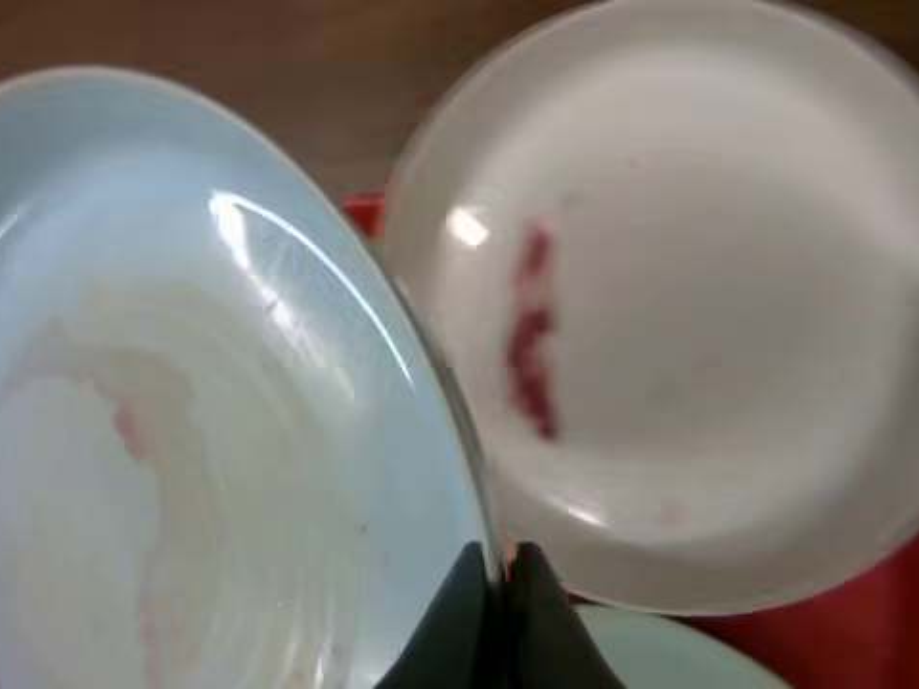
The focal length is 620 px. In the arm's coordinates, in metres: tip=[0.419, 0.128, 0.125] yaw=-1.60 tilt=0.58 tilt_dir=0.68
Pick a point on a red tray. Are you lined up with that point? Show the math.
Red tray: pixel (875, 634)
Going straight down, the gripper lands at: (646, 446)
Offset right in the picture ≈ 0.069 m
Offset up in the picture ≈ -0.052 m
Picture right, in the arm's axes = (cos(yaw), sin(yaw)) = (cos(-1.60), sin(-1.60)) = (-0.029, -1.000)
Picture up, in the arm's axes = (-sin(yaw), cos(yaw)) = (1.000, -0.029)
Move = offset right · picture right + offset up · picture up = 0.069 · (-0.029, -1.000) + (-0.052) · (1.000, -0.029) = (-0.054, -0.067) m
Target = tip + move = (0.419, 0.128) + (-0.054, -0.067) = (0.365, 0.061) m
Distance to move = √((-0.054)² + (-0.067)²) = 0.086 m
Lined up (within 0.02 m)? 0.086 ≥ 0.02, so no
